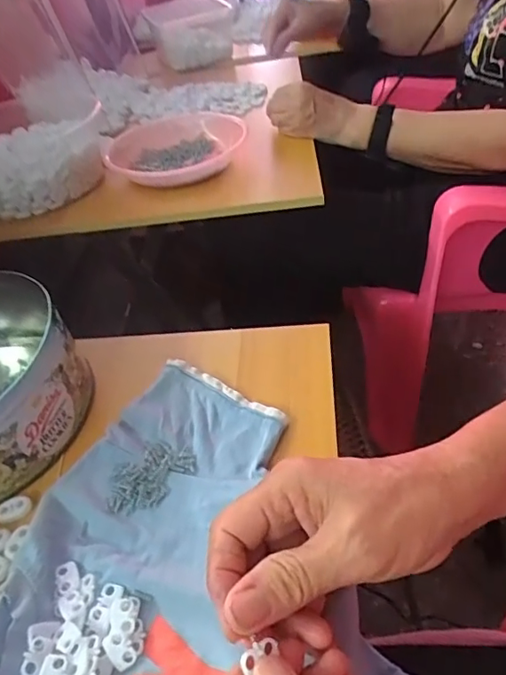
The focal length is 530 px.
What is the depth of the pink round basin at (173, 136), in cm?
73.6
